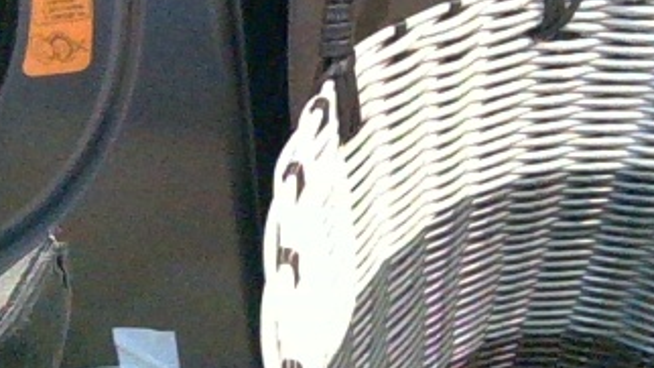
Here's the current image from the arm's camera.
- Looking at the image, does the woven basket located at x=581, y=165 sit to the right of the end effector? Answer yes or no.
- yes
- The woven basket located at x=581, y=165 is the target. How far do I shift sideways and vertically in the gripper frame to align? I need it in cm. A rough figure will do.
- right: 11 centimetres / down: 15 centimetres
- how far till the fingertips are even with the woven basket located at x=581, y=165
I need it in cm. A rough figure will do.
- roughly 22 centimetres
